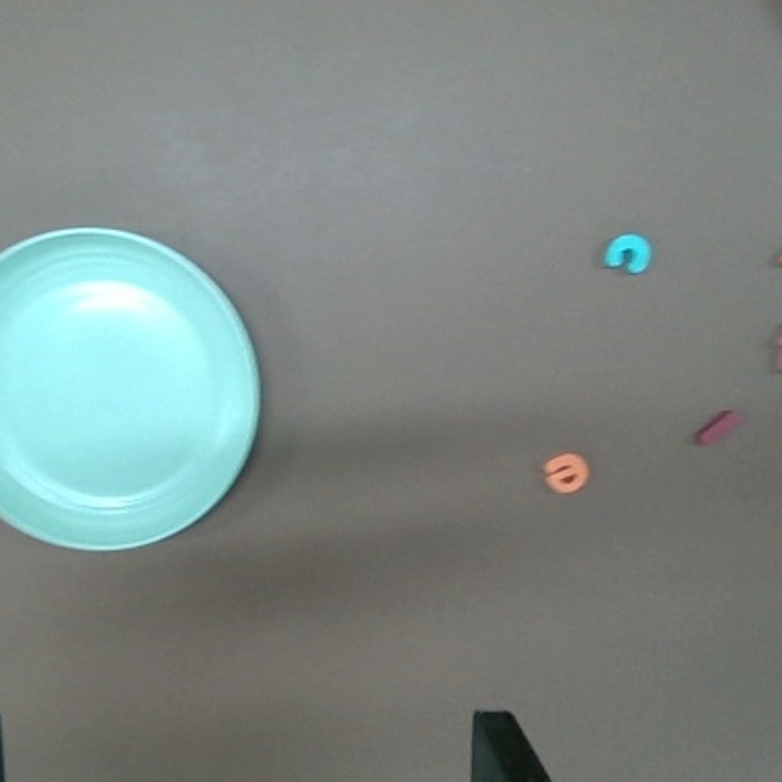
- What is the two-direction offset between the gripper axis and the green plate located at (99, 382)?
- 11.0 cm left / 6.1 cm up.
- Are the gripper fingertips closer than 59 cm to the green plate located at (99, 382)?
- Yes.
